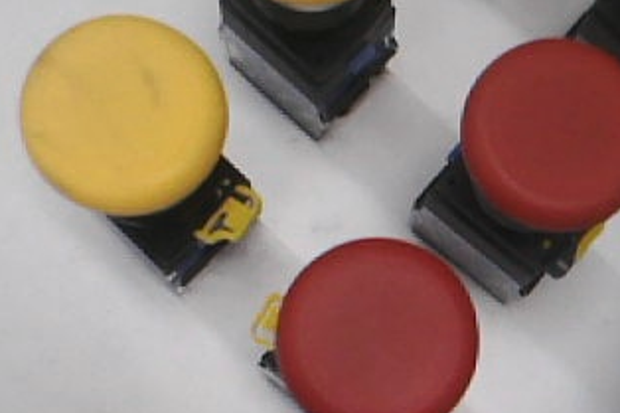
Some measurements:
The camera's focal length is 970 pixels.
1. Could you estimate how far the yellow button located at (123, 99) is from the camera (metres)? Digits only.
0.182
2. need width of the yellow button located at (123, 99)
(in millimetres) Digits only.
37
